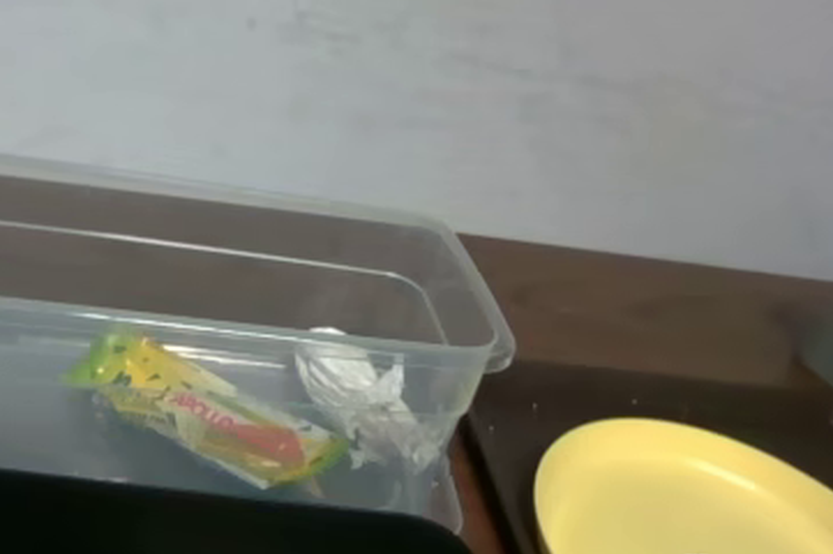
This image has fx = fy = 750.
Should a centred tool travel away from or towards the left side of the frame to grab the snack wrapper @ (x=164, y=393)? Towards
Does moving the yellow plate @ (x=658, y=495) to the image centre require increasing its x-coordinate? No
